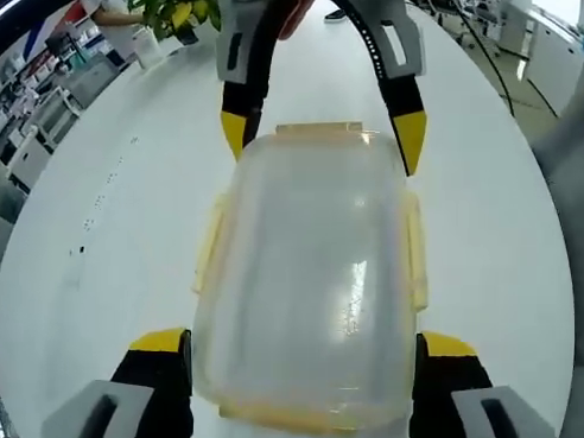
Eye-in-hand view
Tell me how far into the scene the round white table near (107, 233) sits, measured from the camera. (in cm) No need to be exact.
Roughly 26cm.

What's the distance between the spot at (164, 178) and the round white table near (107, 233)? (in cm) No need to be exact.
Roughly 11cm in a straight line.

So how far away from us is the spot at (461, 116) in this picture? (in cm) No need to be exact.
It's 24cm away.

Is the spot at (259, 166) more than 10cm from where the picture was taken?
yes

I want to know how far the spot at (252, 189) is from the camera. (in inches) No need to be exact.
Somewhere near 7in.

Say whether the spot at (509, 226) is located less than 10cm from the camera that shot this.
no

